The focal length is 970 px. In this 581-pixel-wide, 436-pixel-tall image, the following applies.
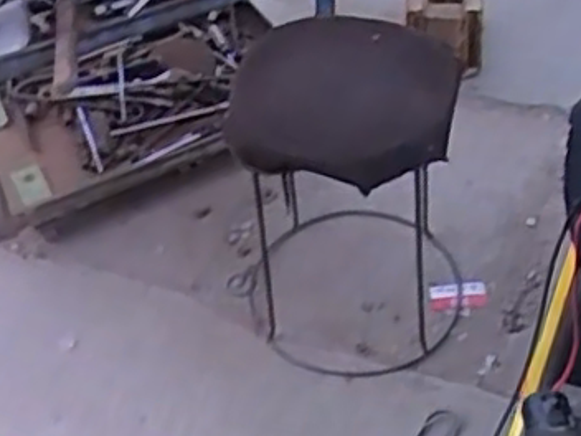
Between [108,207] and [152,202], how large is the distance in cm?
7.9

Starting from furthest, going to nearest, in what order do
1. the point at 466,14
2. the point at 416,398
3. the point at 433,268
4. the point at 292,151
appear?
the point at 466,14, the point at 433,268, the point at 416,398, the point at 292,151

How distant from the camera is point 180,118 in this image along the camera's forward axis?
1.71m

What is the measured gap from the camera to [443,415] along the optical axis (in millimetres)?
1368

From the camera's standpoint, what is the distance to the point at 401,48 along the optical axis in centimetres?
130.3

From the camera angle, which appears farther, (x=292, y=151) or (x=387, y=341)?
(x=387, y=341)

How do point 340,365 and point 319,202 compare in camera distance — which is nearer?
point 340,365

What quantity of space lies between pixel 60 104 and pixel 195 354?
0.51 m

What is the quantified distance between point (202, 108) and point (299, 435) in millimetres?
624

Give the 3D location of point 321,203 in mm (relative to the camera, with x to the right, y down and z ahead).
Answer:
(51, -24, 1617)

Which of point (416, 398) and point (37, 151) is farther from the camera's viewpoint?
point (37, 151)

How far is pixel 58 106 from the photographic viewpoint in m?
1.70

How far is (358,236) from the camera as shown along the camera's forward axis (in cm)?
166.6

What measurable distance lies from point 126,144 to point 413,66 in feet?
1.97

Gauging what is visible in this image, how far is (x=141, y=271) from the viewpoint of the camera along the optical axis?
5.115 ft

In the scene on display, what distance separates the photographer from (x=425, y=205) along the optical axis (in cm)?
162.0

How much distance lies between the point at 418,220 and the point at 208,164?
37.9 cm

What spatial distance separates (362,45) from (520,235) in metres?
0.48

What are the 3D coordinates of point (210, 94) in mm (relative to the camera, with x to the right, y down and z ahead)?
(-145, -222, 1749)

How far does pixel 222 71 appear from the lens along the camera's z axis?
1808mm

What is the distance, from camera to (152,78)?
1760 mm

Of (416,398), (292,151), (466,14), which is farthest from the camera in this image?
(466,14)

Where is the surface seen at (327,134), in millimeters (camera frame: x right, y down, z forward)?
(46, -102, 1181)
